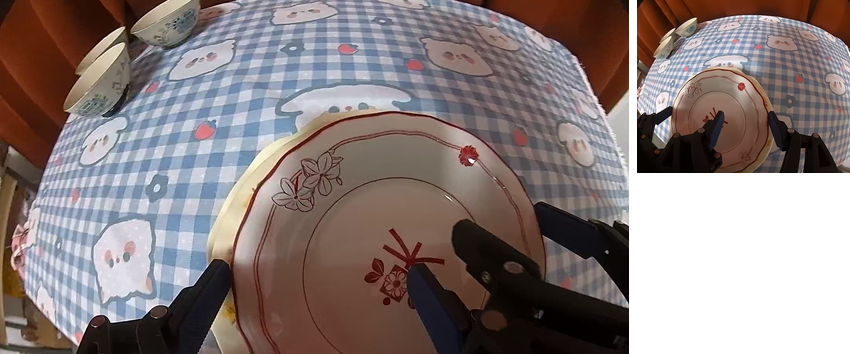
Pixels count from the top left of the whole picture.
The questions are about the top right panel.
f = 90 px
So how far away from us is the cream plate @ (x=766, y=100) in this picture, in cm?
approx. 12.1cm
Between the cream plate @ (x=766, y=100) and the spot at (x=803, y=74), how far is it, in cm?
approx. 14.3cm
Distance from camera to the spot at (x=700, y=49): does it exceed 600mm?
no
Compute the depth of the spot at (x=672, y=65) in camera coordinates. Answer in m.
approx. 0.270m
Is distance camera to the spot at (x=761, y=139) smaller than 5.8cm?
no
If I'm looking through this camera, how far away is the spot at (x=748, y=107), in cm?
approx. 13.1cm
